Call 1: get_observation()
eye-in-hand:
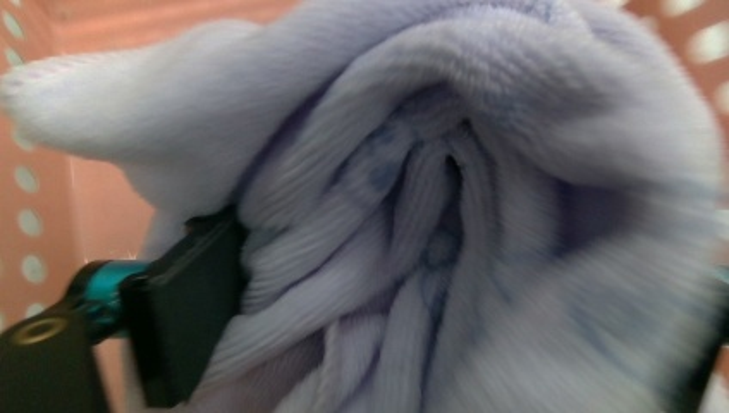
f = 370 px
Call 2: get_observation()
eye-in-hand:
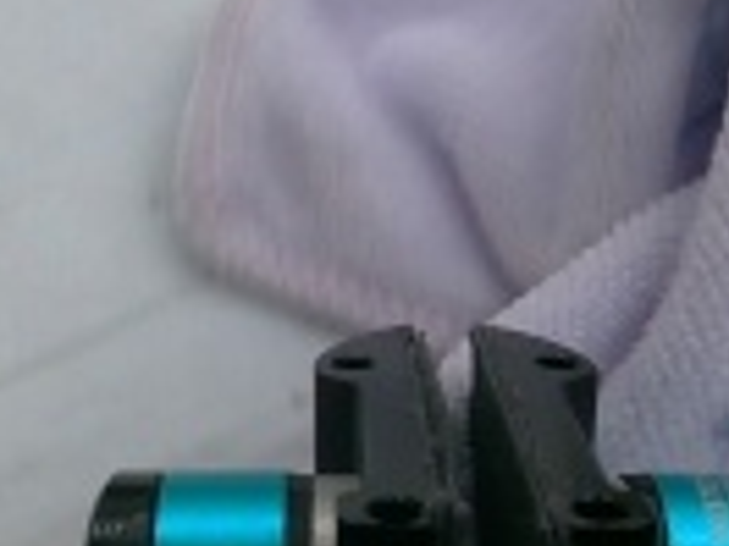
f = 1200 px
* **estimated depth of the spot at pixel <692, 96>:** 0.147m
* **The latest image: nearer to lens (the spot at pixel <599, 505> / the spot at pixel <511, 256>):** The spot at pixel <599, 505>
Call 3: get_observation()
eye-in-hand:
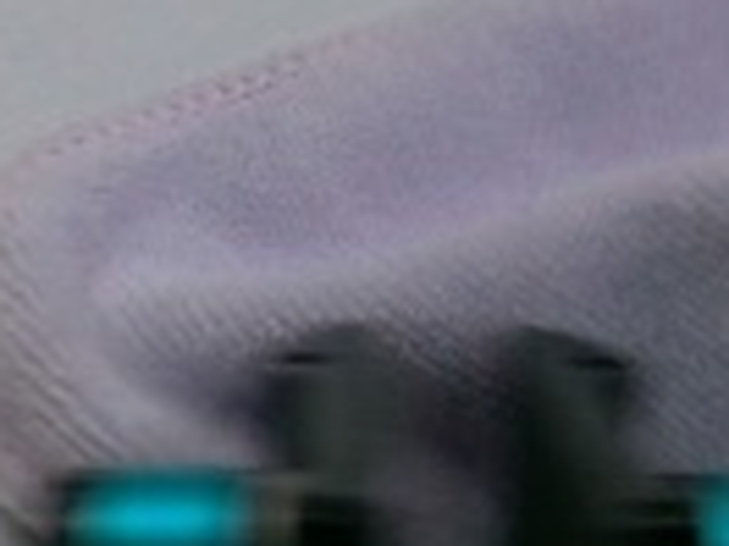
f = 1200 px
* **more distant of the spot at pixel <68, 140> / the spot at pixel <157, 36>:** The spot at pixel <157, 36>
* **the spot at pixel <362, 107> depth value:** 0.137m
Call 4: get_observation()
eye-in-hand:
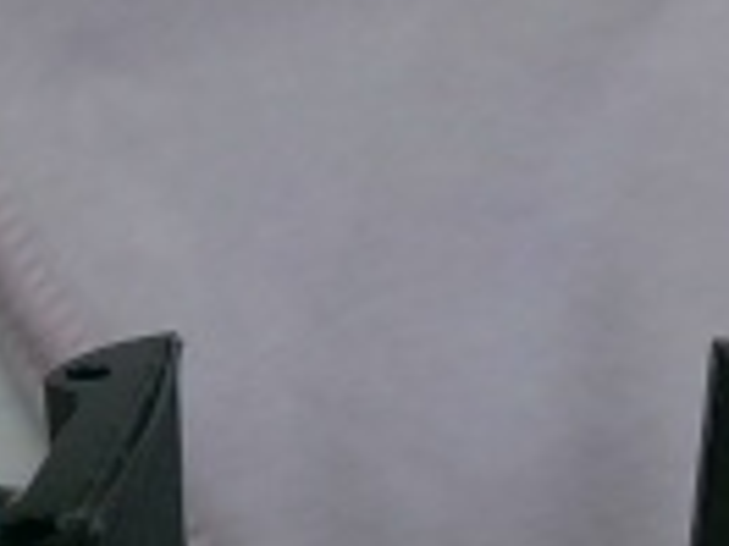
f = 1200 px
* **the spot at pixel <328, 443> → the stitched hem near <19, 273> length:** 0.043m
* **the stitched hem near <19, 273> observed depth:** 0.144m
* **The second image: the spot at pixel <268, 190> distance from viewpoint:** 0.134m
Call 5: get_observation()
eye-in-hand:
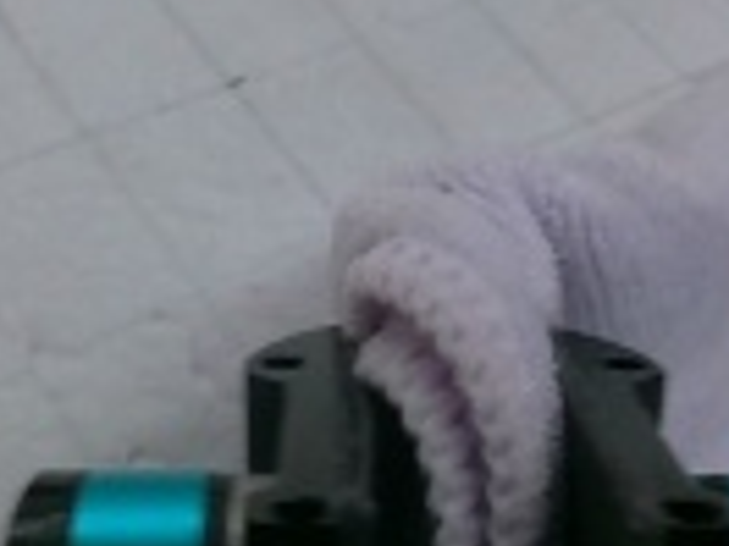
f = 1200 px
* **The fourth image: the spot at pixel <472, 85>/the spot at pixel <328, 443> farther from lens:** The spot at pixel <472, 85>
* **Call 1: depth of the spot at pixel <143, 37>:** 0.174m
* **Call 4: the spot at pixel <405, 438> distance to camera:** 0.142m
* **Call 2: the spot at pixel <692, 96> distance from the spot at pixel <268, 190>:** 0.053m
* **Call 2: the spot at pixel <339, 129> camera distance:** 0.135m
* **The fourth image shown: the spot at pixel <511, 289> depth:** 0.162m
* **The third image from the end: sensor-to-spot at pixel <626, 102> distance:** 0.156m
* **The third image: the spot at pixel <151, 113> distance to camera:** 0.125m
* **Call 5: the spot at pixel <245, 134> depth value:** 0.141m
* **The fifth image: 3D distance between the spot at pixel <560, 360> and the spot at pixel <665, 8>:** 0.092m
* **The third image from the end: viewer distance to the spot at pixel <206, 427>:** 0.107m
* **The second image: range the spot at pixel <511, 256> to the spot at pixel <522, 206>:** 0.007m
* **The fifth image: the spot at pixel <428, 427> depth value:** 0.092m
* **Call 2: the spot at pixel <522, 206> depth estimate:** 0.137m
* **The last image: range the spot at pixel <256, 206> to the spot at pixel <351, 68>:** 0.027m
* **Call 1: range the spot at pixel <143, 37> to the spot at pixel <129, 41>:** 0.007m
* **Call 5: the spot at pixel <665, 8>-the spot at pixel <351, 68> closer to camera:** The spot at pixel <351, 68>
